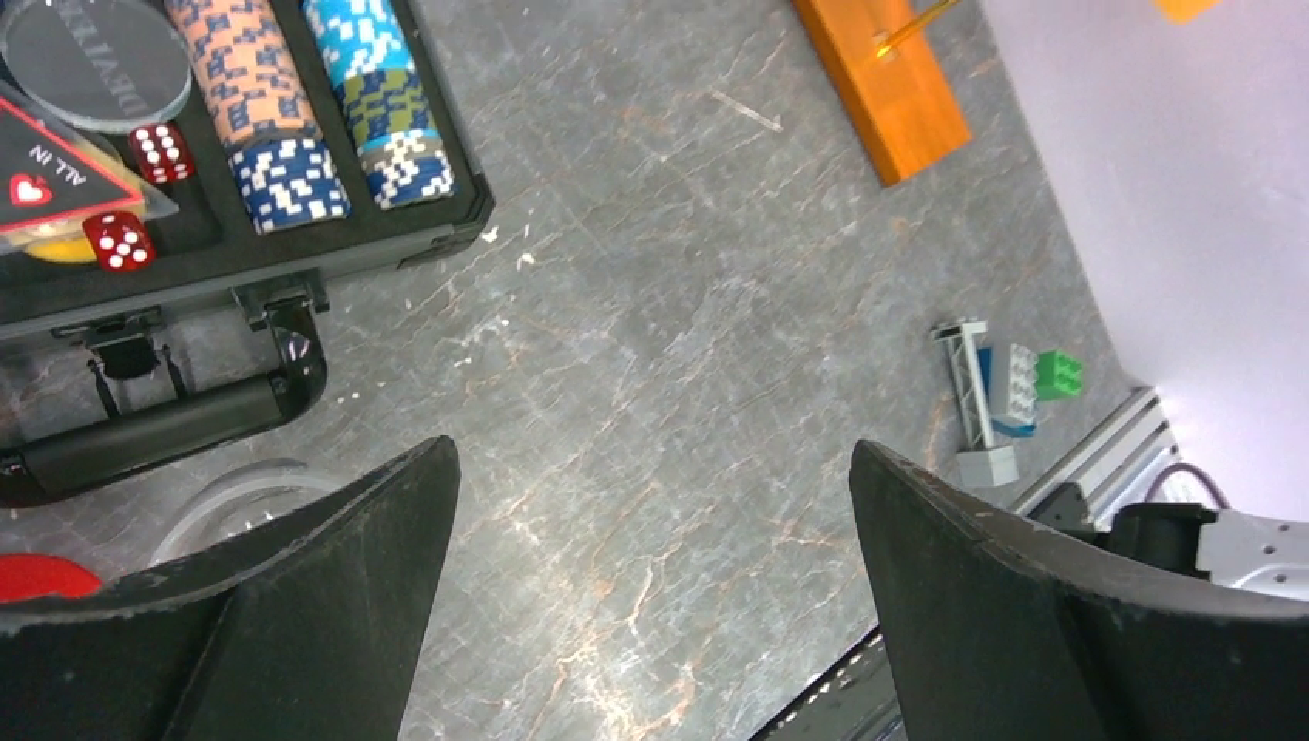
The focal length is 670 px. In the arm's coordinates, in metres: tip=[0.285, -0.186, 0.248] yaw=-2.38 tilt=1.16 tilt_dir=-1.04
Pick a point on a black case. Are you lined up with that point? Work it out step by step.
Black case: pixel (219, 266)
Where the gripper would land if lowered straight down: (450, 492)
Gap right in the picture ≈ -0.110 m
Gap up in the picture ≈ 0.088 m
Picture right, in the arm's axes = (cos(yaw), sin(yaw)) = (cos(-2.38), sin(-2.38)) = (-0.724, -0.690)
Picture up, in the arm's axes = (-sin(yaw), cos(yaw)) = (0.690, -0.724)
Move = gap right * picture right + gap up * picture up = -0.110 * (-0.724, -0.690) + 0.088 * (0.690, -0.724) = (0.140, 0.012) m
New position = tip + move = (0.285, -0.186) + (0.140, 0.012) = (0.425, -0.174) m
Distance to move = sqrt(0.140^2 + 0.012^2) = 0.141 m
Lined up (within 0.02 m)? 0.141 >= 0.02, so no
